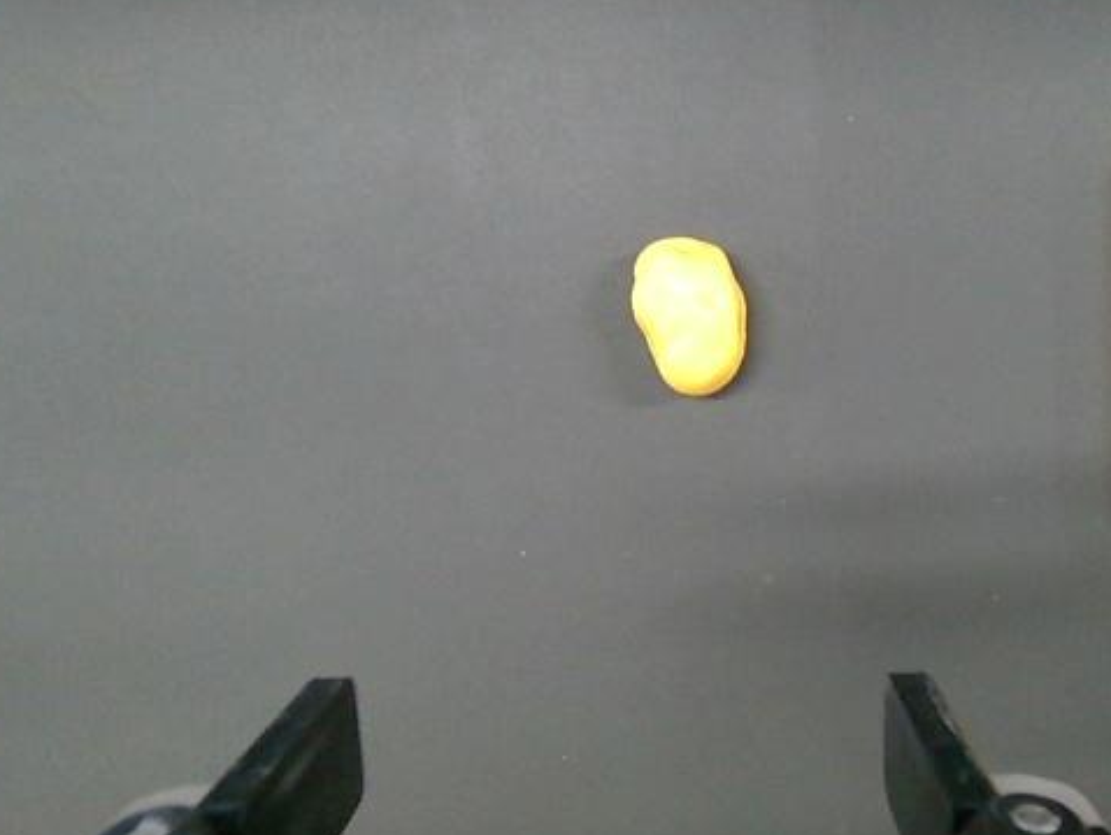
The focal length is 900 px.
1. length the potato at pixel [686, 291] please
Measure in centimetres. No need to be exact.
9 cm.
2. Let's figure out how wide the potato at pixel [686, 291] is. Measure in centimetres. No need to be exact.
6 cm.
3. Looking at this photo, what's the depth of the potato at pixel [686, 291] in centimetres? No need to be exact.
51 cm.
